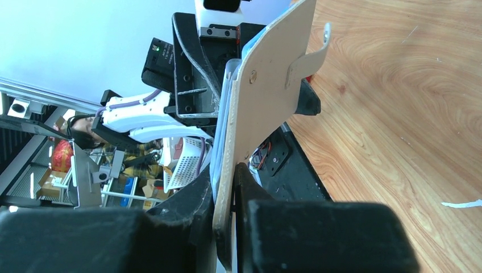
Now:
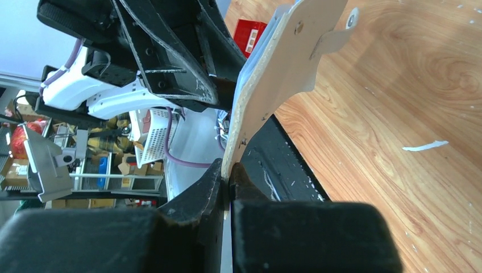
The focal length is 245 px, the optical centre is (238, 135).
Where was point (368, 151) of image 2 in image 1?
[403, 201]
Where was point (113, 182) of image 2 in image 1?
[136, 203]
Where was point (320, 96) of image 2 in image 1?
[354, 141]
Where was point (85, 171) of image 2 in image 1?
[111, 189]
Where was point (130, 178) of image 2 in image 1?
[152, 201]
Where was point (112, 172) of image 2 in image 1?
[136, 193]
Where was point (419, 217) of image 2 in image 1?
out of view
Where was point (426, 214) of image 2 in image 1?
out of view
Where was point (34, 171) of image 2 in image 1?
[74, 185]
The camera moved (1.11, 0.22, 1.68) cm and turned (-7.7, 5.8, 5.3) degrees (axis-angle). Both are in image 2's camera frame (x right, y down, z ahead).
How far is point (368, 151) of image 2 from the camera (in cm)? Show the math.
In image 1: (403, 201)
Lens distortion: small
Corrected for the turn = (403, 201) rotated by (7.7, -5.8, -5.3) degrees = (370, 151)
Disparity in x = 370 - 368 = 2 px, too small to triangulate
Depth: about 24.9 cm
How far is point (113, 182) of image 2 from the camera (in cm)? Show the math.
In image 1: (136, 203)
Lens distortion: small
Corrected for the turn = (136, 203) rotated by (7.7, -5.8, -5.3) degrees = (115, 181)
Disparity in x = 115 - 113 = 2 px, too small to triangulate
Depth: about 393.0 cm
